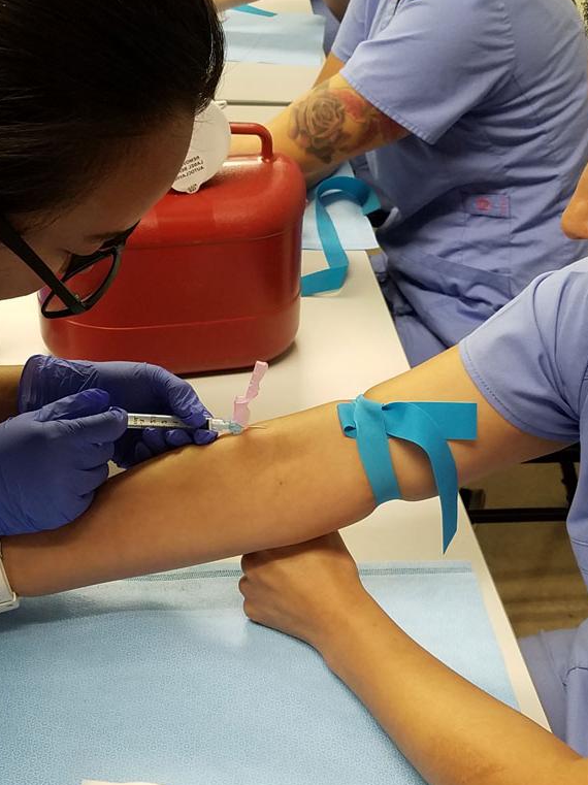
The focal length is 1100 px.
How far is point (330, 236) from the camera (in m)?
1.648
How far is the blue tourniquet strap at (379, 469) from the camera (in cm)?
107.9
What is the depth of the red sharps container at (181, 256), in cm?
129.4
